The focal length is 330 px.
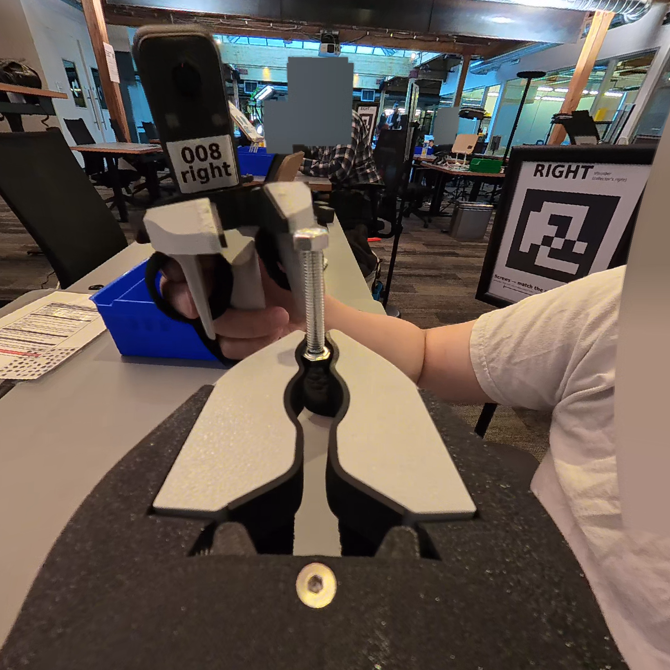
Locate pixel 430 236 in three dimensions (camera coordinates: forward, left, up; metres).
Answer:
(4.297, -1.191, 1.228)

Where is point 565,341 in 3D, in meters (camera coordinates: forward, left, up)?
(0.304, -0.205, -0.007)

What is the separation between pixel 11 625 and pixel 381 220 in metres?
2.510

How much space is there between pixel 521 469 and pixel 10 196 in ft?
4.480

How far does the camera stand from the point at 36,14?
194.25 inches

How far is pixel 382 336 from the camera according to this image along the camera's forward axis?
0.377m

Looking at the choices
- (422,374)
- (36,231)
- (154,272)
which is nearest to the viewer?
(154,272)

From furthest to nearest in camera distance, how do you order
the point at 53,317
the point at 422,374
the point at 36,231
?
1. the point at 36,231
2. the point at 53,317
3. the point at 422,374

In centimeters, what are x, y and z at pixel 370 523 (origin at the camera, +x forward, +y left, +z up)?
(6.7, -0.7, -4.0)

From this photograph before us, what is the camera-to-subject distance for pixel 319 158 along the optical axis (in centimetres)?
210.4

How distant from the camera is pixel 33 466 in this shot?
0.328m

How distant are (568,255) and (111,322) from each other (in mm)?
790

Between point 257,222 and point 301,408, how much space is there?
102mm

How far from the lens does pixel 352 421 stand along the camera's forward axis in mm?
83

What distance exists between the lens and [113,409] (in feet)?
1.342

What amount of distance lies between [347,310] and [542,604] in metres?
0.320

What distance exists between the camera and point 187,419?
81 mm

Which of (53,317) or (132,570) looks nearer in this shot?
(132,570)

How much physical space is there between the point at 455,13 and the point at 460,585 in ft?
22.794

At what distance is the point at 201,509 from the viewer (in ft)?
0.197

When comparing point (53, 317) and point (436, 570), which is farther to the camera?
point (53, 317)

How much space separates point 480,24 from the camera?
16.803 ft
